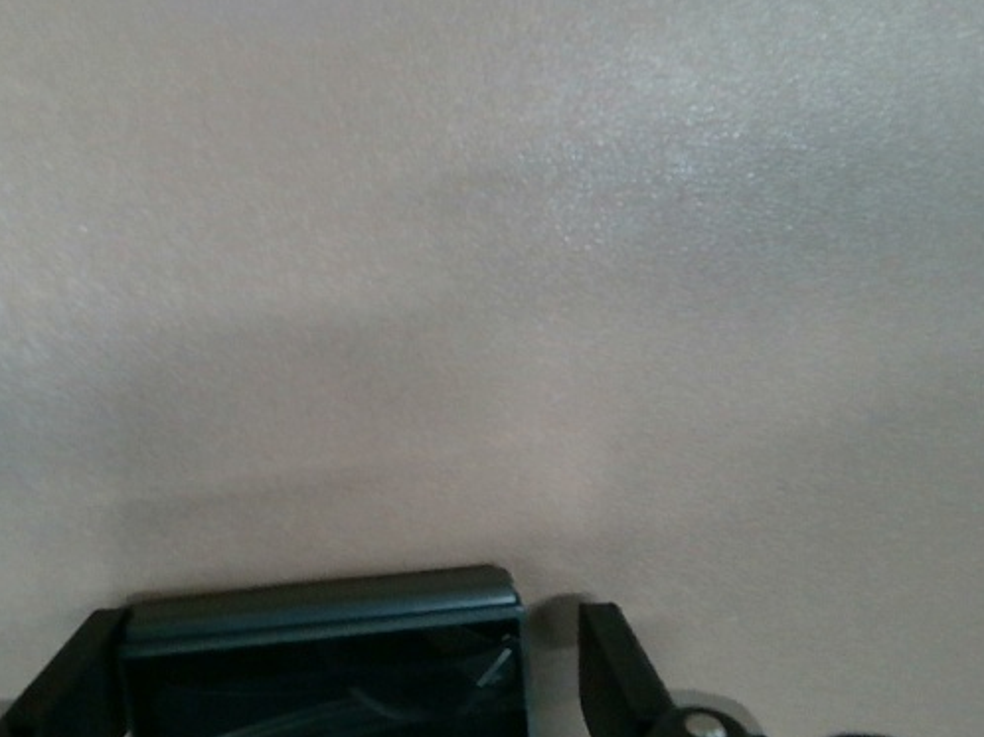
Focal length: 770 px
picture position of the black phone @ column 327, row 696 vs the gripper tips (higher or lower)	Lower.
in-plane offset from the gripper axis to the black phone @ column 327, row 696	0.4 cm left and 0.1 cm down.
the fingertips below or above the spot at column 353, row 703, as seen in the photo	Above.
